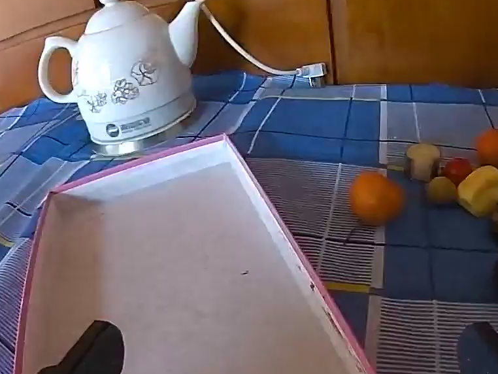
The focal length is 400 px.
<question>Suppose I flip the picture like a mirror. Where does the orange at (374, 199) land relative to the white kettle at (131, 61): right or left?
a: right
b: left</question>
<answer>b</answer>
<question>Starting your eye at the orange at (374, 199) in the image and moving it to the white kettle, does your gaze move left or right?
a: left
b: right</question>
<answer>a</answer>
